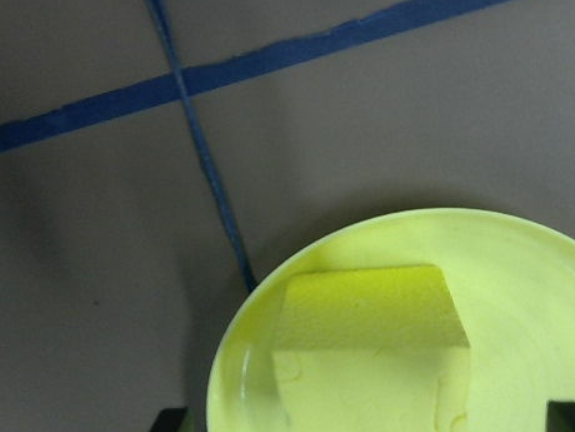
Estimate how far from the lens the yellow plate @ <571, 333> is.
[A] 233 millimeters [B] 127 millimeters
A
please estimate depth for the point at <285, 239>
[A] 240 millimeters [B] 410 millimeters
A
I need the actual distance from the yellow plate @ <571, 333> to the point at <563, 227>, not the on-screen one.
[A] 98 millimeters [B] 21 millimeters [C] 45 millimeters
C
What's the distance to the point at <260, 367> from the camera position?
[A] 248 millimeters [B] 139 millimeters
A
